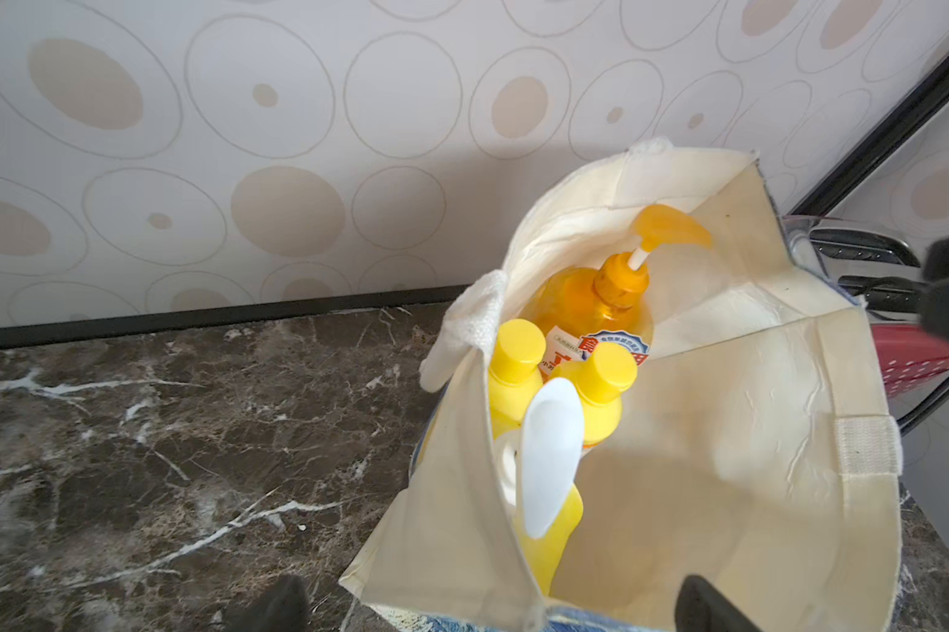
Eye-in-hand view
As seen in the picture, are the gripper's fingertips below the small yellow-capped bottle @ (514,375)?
Yes
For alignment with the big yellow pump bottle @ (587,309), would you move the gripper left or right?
Right
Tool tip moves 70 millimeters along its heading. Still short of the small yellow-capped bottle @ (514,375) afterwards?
Yes
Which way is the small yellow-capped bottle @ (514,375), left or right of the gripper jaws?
Right
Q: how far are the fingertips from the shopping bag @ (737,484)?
318 millimeters
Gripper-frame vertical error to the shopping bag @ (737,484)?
146 millimeters down
